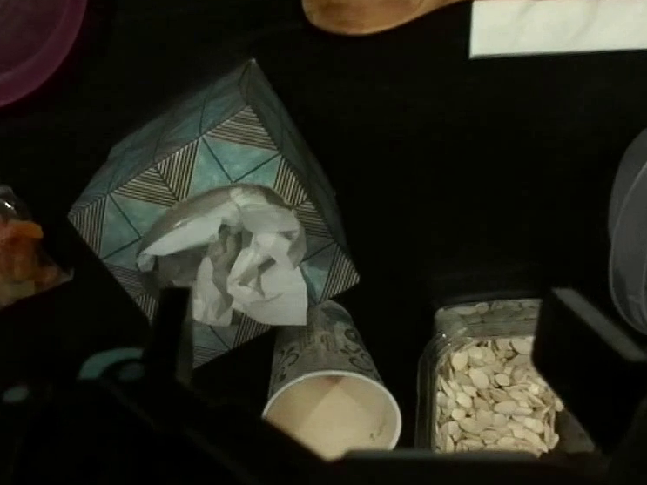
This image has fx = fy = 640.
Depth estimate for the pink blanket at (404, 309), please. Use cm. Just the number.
No pink blanket visible
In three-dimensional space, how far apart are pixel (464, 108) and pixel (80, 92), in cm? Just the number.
25.5
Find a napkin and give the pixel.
(262, 266)
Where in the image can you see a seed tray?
(493, 394)
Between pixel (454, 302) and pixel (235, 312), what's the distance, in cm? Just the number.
22.5
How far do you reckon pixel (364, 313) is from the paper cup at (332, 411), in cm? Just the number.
7.9
